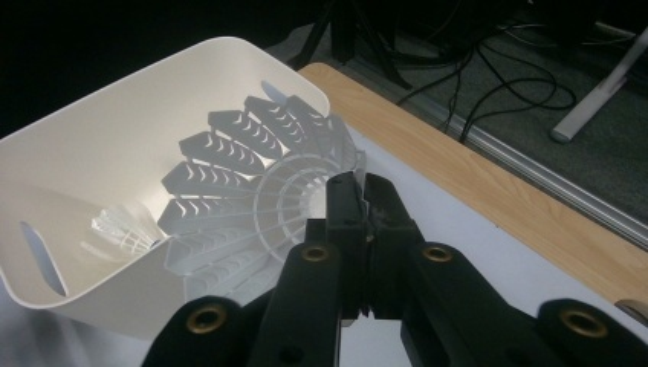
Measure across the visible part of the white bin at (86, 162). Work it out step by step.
Physical span ≈ 28.5 cm
Edges: (26, 307), (232, 38)
Span in pixels = √((232 − 26)² + (307 − 38)²) = 339 px
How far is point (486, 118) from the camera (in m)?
1.33
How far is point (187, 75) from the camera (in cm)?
35.4
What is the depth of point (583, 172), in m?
1.16
